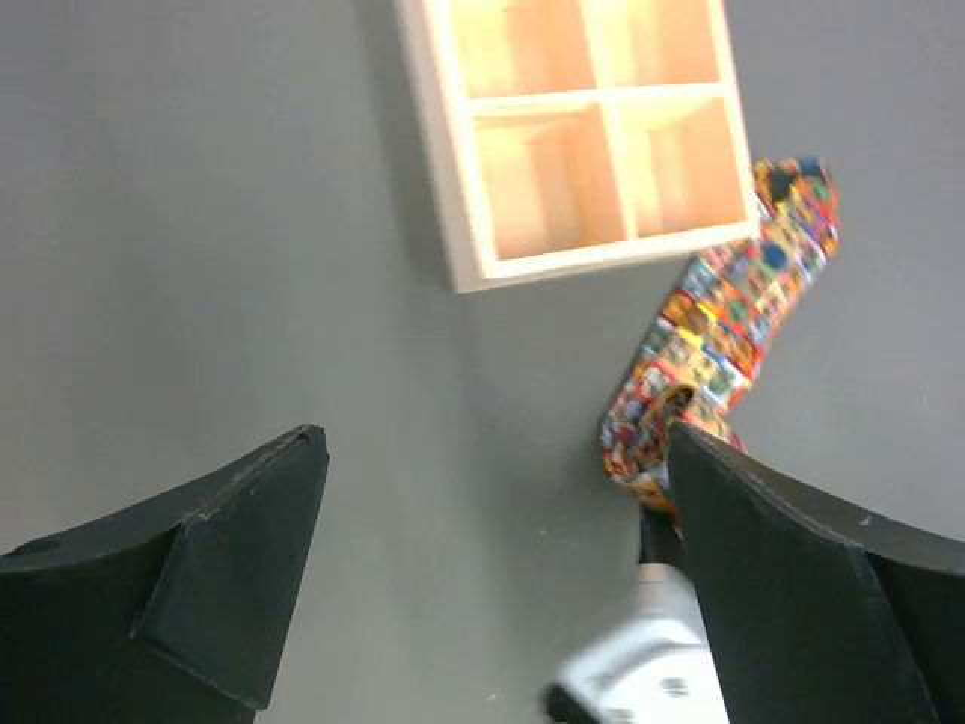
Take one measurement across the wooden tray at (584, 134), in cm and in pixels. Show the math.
True size ≈ 16.8 cm
Edge pixels: (427, 146), (738, 94)
Size in the image = √((738 - 427)² + (146 - 94)²) = 315 px
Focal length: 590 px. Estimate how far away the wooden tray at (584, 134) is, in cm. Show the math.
Distance from the camera = focal length × true size / size in the image = 590 × 16.8 / 315 = 31.5 cm
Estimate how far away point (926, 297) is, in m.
0.425
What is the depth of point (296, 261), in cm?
29.2
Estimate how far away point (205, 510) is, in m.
0.092
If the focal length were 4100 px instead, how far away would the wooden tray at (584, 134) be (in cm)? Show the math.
Distance from the camera = focal length × true size / size in the image = 4100 × 16.8 / 315 = 218.7 cm
